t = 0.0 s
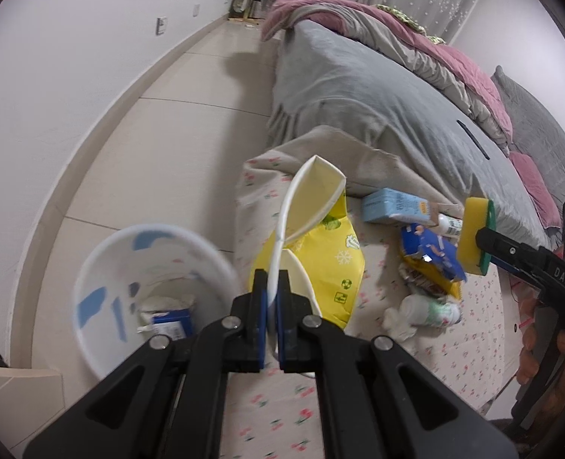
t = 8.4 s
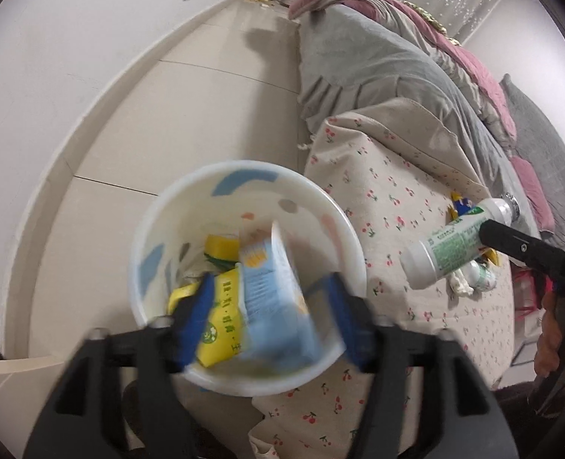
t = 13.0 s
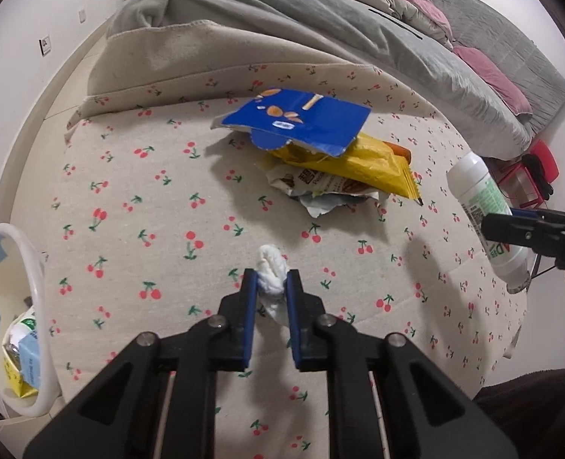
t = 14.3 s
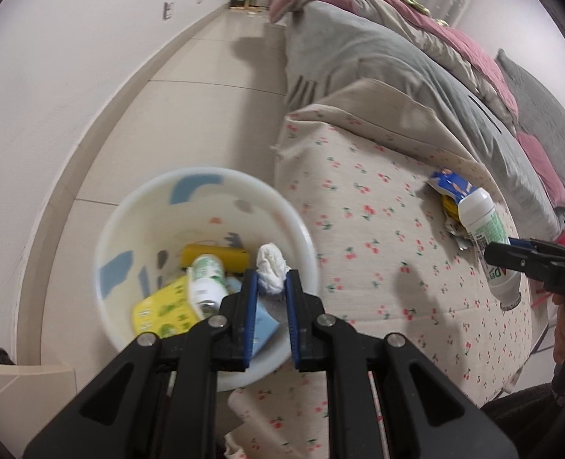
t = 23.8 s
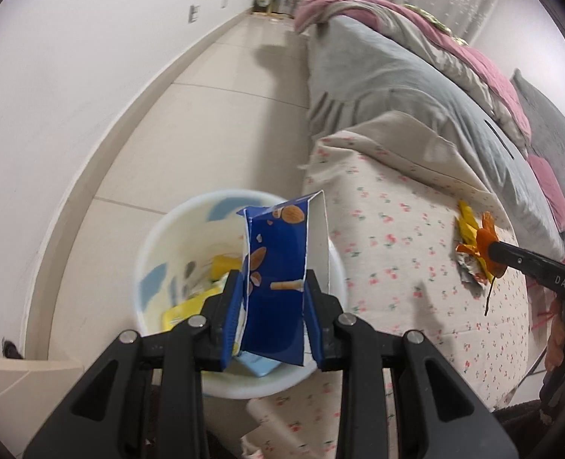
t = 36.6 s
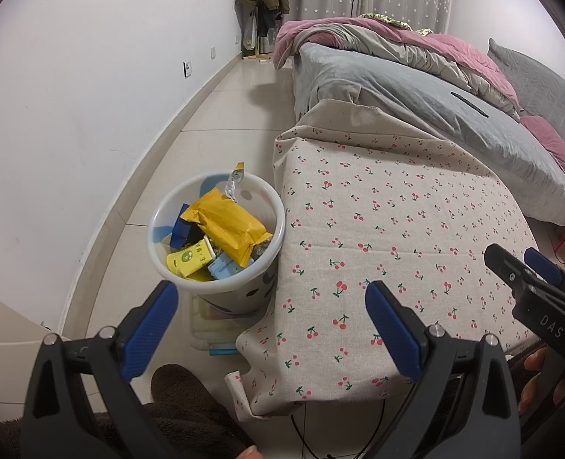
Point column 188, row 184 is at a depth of 321 millimetres.
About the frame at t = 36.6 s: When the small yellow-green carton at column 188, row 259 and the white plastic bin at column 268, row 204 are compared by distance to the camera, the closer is the small yellow-green carton.
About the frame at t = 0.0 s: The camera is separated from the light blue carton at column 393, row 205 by 256 millimetres.
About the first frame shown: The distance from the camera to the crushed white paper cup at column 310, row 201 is 143 millimetres.
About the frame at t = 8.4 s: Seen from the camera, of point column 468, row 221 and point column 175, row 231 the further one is point column 175, row 231.
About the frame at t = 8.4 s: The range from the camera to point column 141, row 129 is 490 millimetres.
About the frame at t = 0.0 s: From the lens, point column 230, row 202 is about 612 millimetres away.
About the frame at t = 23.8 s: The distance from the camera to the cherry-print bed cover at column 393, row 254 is 226 millimetres.
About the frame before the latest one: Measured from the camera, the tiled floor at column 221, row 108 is 709 millimetres away.
